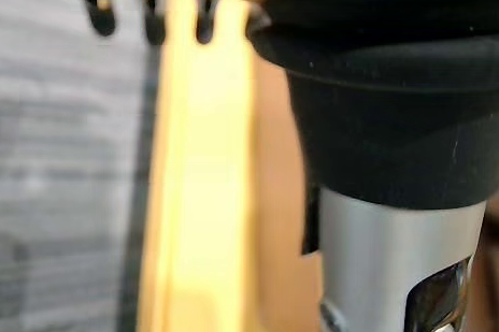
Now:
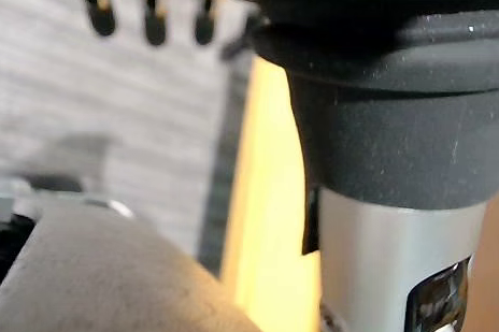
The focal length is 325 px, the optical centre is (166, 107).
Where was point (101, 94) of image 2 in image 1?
[0, 8]
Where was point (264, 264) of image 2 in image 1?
[190, 164]
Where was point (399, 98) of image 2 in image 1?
on the gripper
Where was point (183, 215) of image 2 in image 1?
[116, 134]
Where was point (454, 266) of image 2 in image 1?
on the gripper
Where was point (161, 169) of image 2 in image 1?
[86, 88]
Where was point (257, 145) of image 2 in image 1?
[179, 45]
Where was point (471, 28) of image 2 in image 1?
moved
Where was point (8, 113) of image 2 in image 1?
out of view
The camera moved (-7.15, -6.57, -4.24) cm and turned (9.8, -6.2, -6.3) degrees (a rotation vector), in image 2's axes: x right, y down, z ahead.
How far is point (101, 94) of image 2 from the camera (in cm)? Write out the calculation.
Same point in image 1: (0, 8)
Lens distortion: small
Corrected for the turn = (0, 8) rotated by (-9.8, 6.2, 6.3) degrees = (55, 55)
Disparity in x = 55 - 101 = -46 px
Pixels from centre = 55 - 166 = -111 px
Depth = (focal length * move right - pixels from centre * move ahead) / disparity = (325 * (-7.15) - (-111) * (-4.24)) / (-46) = (-2323.75 - 470.64) / (-46) = -2794.39 / (-46) = 60.7 cm
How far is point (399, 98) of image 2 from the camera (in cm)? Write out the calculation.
Same point in image 1: it moves with the camera, so can't triangulate
Depth by eye ~ 5.4 cm
